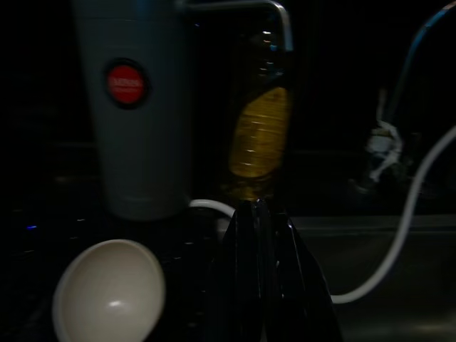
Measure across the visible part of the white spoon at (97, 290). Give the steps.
True span ≈ 7.2 cm
Edges: (55, 290), (165, 290)
Span in pixels = 165 − 55 = 110 px
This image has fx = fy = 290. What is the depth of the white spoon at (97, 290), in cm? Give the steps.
Distance = focal length × true span / span in pixels = 290 × 7.2 / 110 = 19.0 cm
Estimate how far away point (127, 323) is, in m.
0.19
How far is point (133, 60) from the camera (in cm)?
25.9
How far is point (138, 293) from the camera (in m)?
0.20
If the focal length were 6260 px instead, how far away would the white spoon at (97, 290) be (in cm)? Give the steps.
Distance = focal length × true span / span in pixels = 6260 × 7.2 / 110 = 409.7 cm
